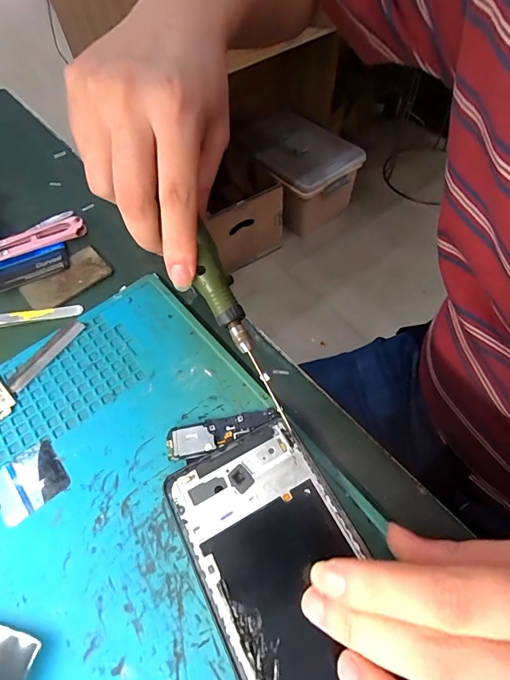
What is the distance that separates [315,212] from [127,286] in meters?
1.18

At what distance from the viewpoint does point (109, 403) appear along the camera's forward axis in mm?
236

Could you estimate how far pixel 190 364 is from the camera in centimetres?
24.6

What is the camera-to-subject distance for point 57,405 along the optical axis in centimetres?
23.6

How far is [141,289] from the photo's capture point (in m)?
0.28

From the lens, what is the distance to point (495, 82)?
0.767 ft

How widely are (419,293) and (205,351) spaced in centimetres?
106.9

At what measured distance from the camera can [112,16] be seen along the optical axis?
79.3cm

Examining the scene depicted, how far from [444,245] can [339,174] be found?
997mm

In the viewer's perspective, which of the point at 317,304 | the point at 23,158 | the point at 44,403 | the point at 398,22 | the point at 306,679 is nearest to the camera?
the point at 306,679

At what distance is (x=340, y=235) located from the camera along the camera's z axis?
1.35 m

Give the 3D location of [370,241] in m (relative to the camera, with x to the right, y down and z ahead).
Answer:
(0.392, -0.332, 1.319)

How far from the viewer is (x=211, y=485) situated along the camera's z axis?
20.2 cm

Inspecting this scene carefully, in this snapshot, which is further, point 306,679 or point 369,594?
point 306,679

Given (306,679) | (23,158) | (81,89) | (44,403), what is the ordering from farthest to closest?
(23,158) → (44,403) → (81,89) → (306,679)

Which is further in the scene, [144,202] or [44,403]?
[44,403]

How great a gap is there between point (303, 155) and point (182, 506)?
1.25m

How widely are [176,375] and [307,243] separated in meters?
1.17

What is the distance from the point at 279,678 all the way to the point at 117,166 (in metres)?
0.24

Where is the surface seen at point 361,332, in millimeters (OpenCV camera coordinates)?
(316, -23, 1159)

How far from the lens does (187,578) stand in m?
0.19

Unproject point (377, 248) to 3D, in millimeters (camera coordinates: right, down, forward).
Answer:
(407, -303, 1296)

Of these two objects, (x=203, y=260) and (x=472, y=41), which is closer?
(x=203, y=260)
